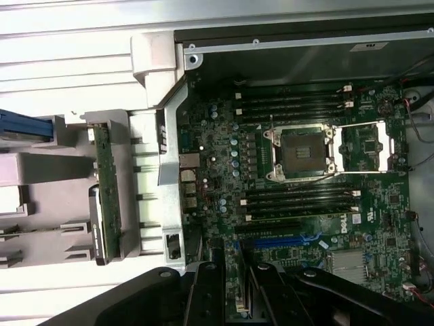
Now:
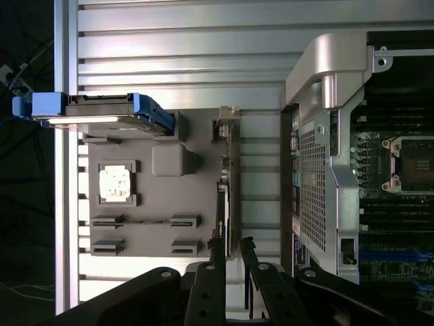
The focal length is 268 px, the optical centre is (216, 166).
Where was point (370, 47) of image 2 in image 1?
[180, 45]
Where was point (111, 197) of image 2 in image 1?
[1, 209]
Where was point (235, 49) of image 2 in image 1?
[119, 50]
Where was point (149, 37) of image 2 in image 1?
[31, 41]
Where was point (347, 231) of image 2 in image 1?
[170, 227]
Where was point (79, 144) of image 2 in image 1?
out of view
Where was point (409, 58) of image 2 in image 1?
[221, 53]
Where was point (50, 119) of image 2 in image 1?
out of view
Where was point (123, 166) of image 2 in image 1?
hidden
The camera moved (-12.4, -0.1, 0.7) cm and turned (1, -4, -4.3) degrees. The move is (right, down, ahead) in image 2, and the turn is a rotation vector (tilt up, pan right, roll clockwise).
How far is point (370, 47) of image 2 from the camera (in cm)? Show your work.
Same point in image 1: (180, 45)
Lens distortion: small
Without the rotation = (180, 45) rotated by (-1, 4, 4.3) degrees = (208, 50)
Disparity in x = 208 - 370 = -162 px
Pixels from centre = 208 - 216 = -8 px
Depth = (focal length · move right - pixels from centre · move ahead) / disparity = (268 · (-12.4) - (-8) · 0.7) / (-162) = (-3323.2 - (-5.6)) / (-162) = -3317.6 / (-162) = 20.5 cm
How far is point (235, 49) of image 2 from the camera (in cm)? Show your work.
Same point in image 1: (119, 50)
Lens distortion: small
Without the rotation = (119, 50) rotated by (-1, 4, 4.3) degrees = (149, 52)
Disparity in x = 149 - 235 = -86 px
Pixels from centre = 149 - 216 = -67 px
Depth = (focal length · move right - pixels from centre · move ahead) / disparity = (268 · (-12.4) - (-67) · 0.7) / (-86) = (-3323.2 - (-46.9)) / (-86) = -3276.3 / (-86) = 38.1 cm
